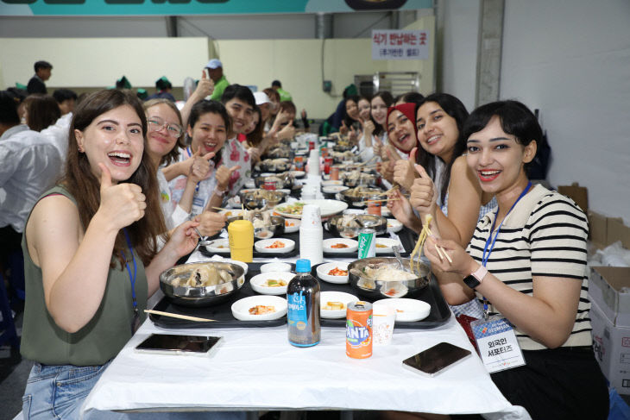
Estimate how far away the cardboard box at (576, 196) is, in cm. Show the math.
Endpoints: (558, 186), (588, 210)
Real size ≈ 30.4 cm
Apparent size = √((588 − 558)² + (210 − 186)²) = 38 px
Focal length ≈ 460 px
Depth = focal length × real size ÷ apparent size = 460 × 30.4 ÷ 38 = 368.0 cm
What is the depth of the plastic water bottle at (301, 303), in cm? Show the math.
Endpoints: (302, 258), (304, 347)
Real size ≈ 23.4 cm
Apparent size = √((304 − 302)² + (347 − 258)²) = 89 px
Depth = focal length × real size ÷ apparent size = 460 × 23.4 ÷ 89 = 120.9 cm
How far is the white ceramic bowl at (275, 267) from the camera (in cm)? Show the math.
Endpoints: (260, 267), (291, 266)
Real size ≈ 12.0 cm
Apparent size = √((291 − 260)² + (267 − 266)²) = 31 px
Depth = focal length × real size ÷ apparent size = 460 × 12.0 ÷ 31 = 178.1 cm
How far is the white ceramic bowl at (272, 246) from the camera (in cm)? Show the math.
Endpoints: (254, 245), (294, 245)
Real size ≈ 18.1 cm
Apparent size = 294 − 254 = 40 px
Depth = focal length × real size ÷ apparent size = 460 × 18.1 ÷ 40 = 208.2 cm
